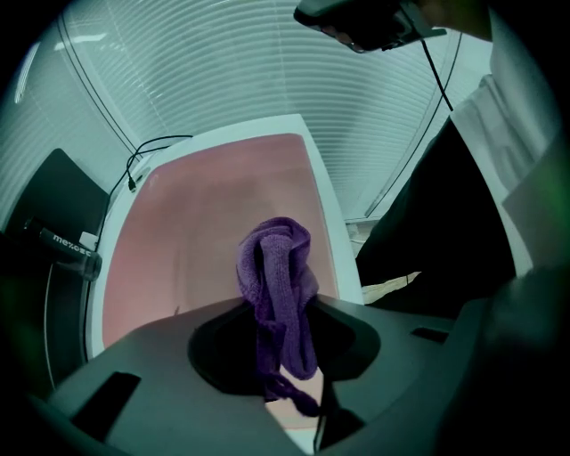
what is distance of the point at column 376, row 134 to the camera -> 41.0 centimeters
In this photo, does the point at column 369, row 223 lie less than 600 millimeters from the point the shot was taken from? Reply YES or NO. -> NO
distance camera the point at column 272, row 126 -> 27.2 centimeters
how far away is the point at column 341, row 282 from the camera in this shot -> 11.8 centimeters
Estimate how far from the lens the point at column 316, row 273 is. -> 12.4 centimeters
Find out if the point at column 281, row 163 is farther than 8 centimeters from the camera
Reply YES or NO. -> YES
